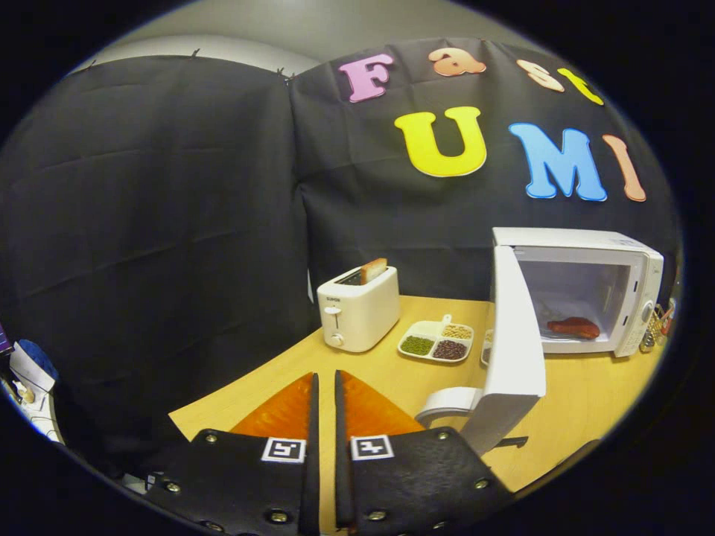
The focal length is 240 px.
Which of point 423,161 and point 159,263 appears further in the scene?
point 423,161

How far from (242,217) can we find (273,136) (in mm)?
401

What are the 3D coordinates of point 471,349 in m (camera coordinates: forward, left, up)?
(0.441, -0.241, -0.187)

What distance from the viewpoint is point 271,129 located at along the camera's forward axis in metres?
0.75

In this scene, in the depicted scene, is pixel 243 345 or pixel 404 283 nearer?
pixel 243 345

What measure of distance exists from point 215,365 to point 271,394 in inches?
15.91

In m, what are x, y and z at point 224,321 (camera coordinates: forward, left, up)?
(0.657, 0.407, -0.191)

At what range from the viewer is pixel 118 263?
387 mm

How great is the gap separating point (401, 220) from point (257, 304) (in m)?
0.58

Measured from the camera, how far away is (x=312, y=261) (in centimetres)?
99.5

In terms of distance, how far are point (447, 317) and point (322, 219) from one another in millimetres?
608

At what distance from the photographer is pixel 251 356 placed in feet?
2.40

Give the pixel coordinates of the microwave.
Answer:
[631,256]

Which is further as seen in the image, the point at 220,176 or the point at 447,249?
the point at 447,249

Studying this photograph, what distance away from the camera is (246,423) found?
76mm

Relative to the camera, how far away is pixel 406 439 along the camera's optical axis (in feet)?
0.22

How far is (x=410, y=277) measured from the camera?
2.747ft

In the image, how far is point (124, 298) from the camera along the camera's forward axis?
0.40m
